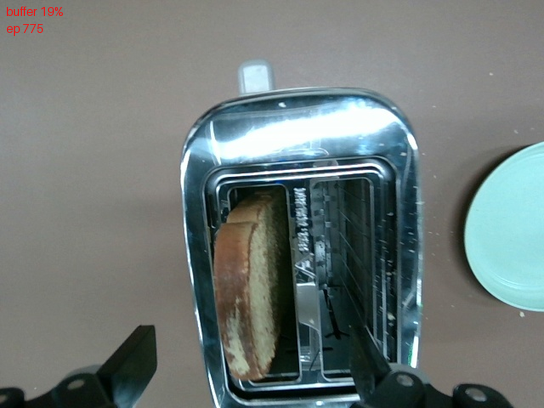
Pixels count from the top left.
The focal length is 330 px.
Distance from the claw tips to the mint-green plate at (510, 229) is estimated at 361 mm.
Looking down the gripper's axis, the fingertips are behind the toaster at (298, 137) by 38 mm.
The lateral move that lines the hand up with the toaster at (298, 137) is 24 mm right.
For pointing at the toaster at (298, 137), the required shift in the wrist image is up.
